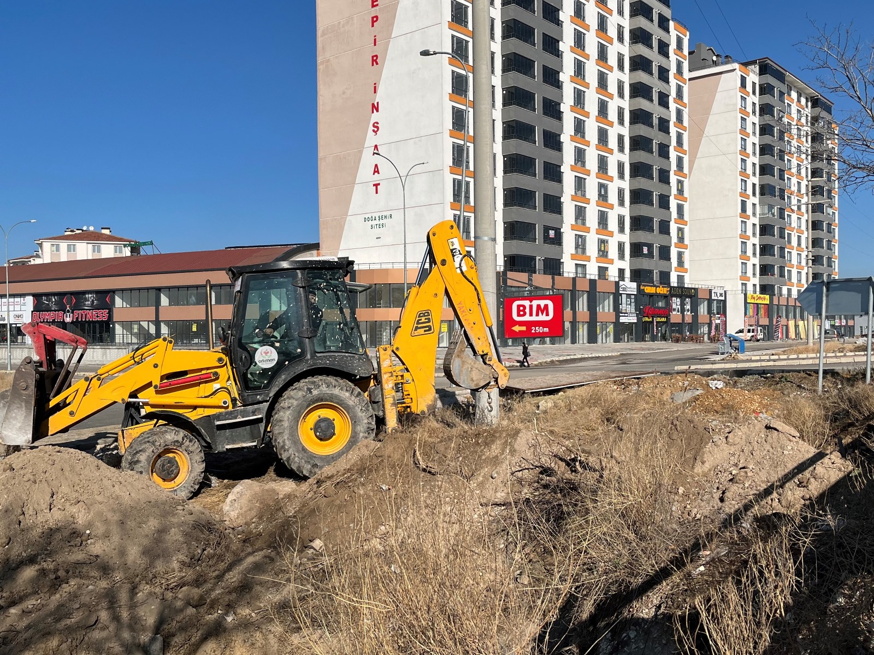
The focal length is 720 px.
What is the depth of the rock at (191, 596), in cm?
542.6
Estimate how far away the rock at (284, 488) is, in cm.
859.4
